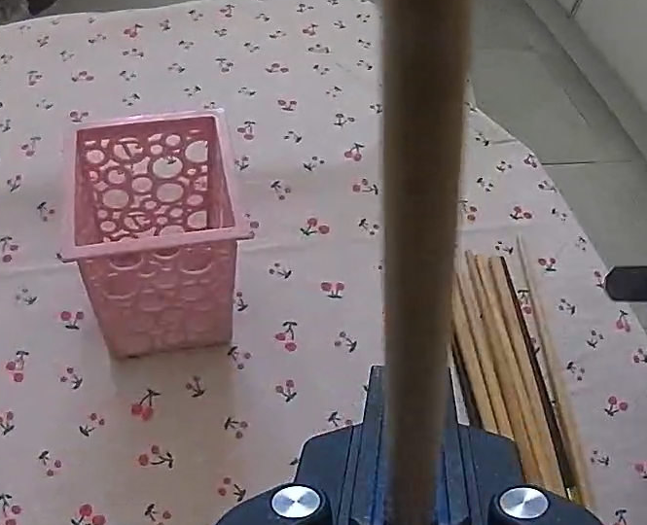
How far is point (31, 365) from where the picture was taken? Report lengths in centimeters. 29.2 cm.
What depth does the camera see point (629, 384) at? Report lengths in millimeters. 340 mm.
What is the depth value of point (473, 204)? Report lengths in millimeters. 410 mm.
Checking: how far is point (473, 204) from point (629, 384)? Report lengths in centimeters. 16.4 cm.
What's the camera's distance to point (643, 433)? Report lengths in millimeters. 321 mm.
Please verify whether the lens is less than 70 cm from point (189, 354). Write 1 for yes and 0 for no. 1
